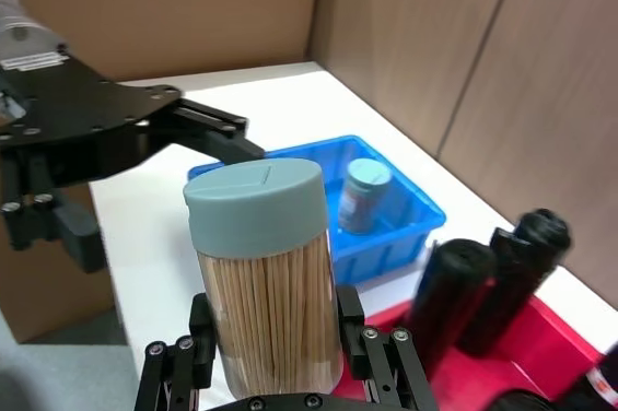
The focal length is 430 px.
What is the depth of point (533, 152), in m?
0.53
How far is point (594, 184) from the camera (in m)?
0.47
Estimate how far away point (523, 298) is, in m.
0.35
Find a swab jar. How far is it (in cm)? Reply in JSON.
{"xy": [266, 269], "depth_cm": 12.8}
